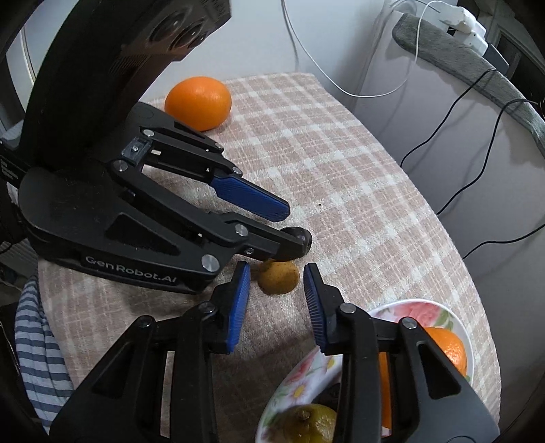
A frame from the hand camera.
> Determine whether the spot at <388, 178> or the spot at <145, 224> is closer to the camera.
spot at <145, 224>
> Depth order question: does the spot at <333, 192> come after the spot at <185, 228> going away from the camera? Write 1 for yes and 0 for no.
1
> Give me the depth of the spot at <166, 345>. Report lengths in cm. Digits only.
6.1
